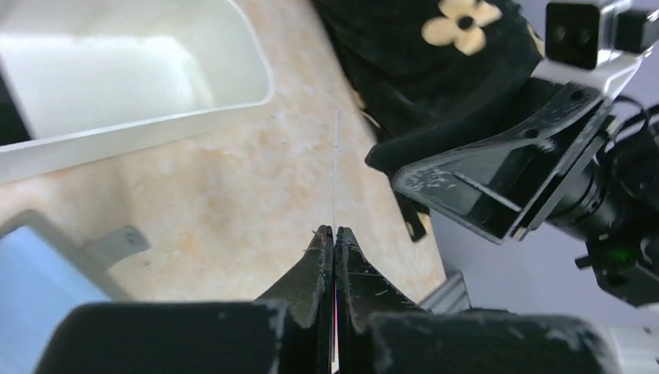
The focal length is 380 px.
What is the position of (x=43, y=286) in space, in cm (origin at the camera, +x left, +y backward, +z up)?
(17.3, -23.2, -6.0)

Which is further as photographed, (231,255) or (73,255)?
(231,255)

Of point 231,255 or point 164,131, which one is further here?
point 231,255

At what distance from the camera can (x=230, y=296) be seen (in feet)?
1.149

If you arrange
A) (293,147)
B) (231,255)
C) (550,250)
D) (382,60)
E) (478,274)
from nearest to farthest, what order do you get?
(231,255)
(293,147)
(382,60)
(550,250)
(478,274)

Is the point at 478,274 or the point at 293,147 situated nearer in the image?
the point at 293,147

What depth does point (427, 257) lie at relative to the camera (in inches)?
28.48

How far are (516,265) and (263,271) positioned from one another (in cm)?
58.9

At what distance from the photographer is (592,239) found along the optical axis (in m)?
0.288

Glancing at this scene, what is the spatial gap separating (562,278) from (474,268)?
6.53 inches

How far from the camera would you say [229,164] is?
0.391 meters

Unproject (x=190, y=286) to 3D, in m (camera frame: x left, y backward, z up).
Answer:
(0.116, -0.320, -0.083)

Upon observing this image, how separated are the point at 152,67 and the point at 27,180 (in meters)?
0.147

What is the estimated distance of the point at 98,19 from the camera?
0.930ft

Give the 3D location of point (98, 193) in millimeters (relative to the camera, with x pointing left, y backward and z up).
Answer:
(170, -282, -5)

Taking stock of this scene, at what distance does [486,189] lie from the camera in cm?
21.7

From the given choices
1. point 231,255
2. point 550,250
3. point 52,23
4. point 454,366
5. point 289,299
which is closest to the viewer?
point 454,366

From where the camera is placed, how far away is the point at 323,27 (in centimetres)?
63.5

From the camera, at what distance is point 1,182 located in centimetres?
23.1

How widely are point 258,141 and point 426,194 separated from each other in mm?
268

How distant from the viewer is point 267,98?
1.123 feet

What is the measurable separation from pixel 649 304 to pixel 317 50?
508mm

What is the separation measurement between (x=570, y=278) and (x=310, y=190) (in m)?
0.559
